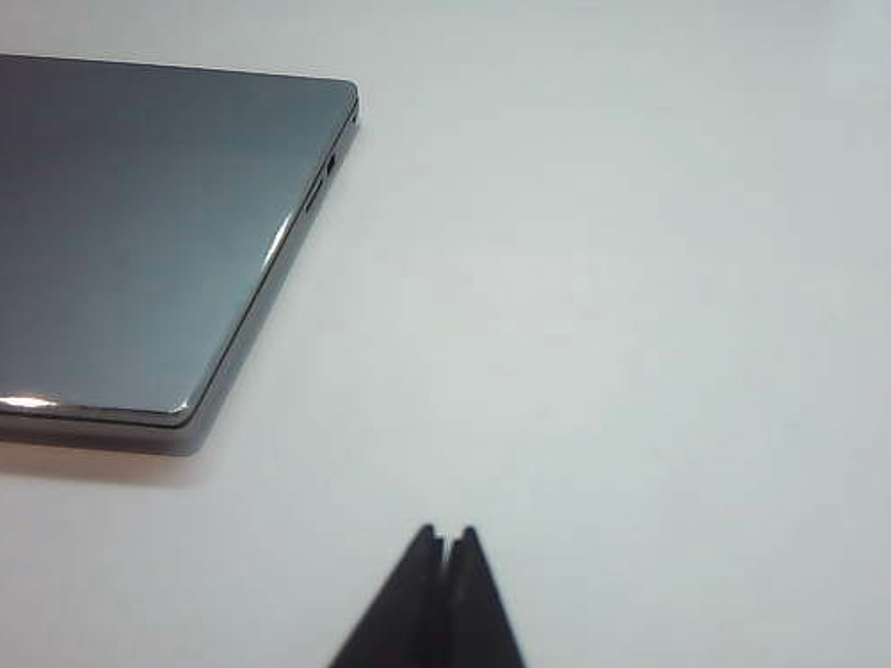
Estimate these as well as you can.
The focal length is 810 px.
Where does the laptop at pixel (127, 231) sit laterally compared with the fingertips?
Left 14.6 centimetres
Quick check: fingertips to the laptop at pixel (127, 231), along the approach axis, how far?
About 20.0 centimetres
